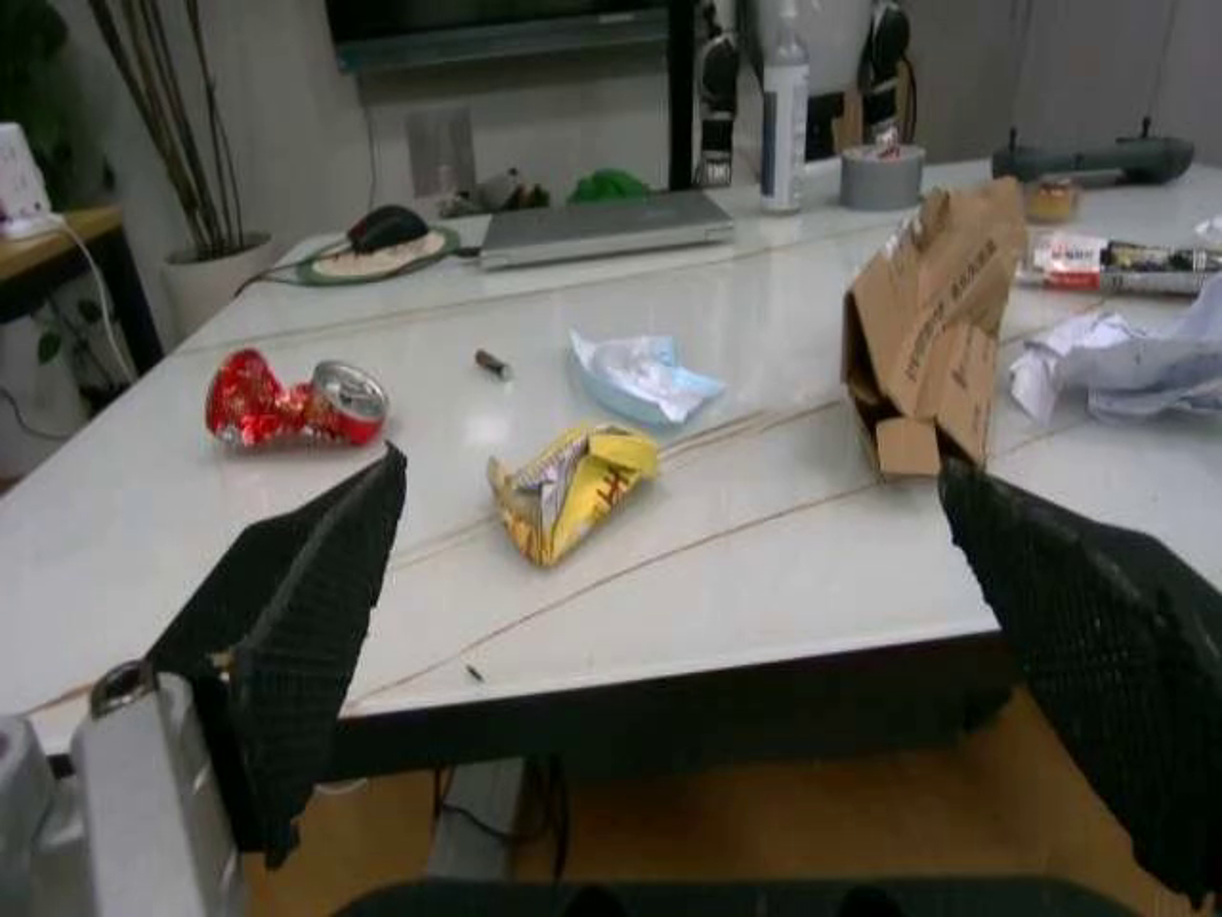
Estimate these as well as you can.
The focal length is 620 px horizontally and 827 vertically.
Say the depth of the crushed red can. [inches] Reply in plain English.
Close to 17.8 in.
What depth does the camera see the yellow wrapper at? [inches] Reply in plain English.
That's 13.5 in.
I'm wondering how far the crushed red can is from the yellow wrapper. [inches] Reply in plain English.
Looks like 9.4 in.
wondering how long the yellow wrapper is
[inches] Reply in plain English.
Maybe 3.8 in.
